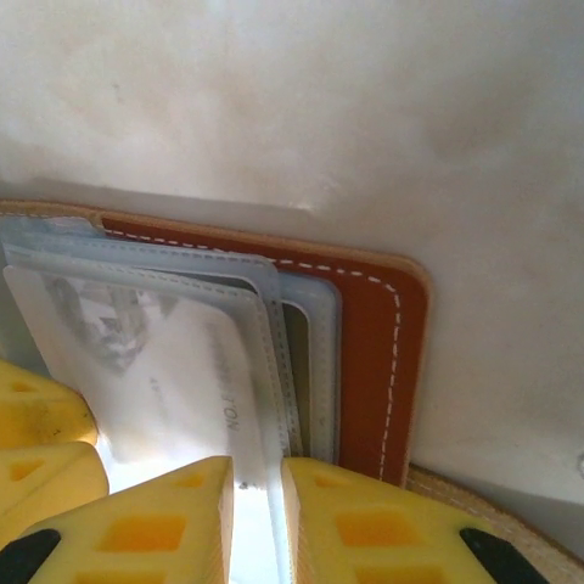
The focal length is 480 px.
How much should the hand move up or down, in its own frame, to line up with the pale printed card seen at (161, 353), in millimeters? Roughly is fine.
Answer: 25mm up
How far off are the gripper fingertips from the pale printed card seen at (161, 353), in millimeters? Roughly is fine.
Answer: 32mm
